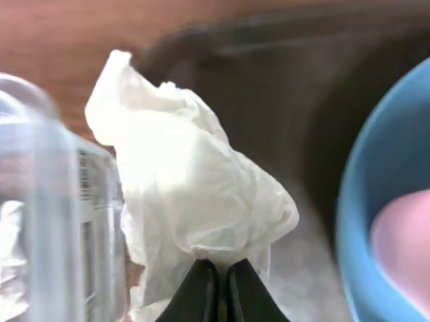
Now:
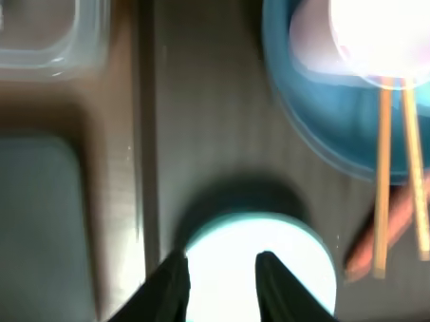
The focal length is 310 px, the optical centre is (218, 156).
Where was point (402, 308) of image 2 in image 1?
out of view
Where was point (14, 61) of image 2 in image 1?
out of view
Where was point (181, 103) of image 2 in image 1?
out of view
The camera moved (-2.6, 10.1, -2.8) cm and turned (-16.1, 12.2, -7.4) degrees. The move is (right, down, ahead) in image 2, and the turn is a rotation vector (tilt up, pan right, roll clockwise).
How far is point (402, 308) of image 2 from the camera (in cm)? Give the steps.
Match in image 1: out of view, so can't triangulate
Depth ≈ 28.8 cm
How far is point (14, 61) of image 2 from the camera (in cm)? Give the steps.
Match in image 1: out of view, so can't triangulate
Depth ≈ 20.1 cm
